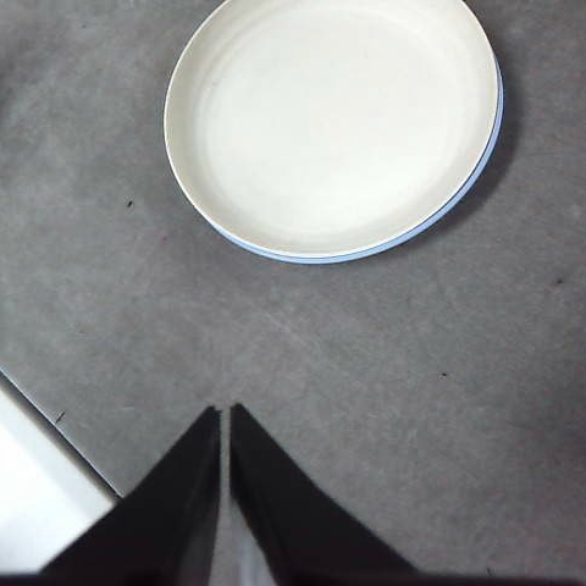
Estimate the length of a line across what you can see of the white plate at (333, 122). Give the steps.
Real size: about 20.8 cm
Edge pixels: (164, 131), (498, 131)
Apparent size = 498 - 164 = 334 px
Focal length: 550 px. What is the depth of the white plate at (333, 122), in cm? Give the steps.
Depth = focal length * real size / apparent size = 550 * 20.8 / 334 = 34.3 cm
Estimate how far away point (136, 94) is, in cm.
43.1
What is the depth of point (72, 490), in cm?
35.0
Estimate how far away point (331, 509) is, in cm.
8.0
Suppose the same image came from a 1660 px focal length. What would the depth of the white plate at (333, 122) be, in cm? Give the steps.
Depth = focal length * real size / apparent size = 1660 * 20.8 / 334 = 103.4 cm
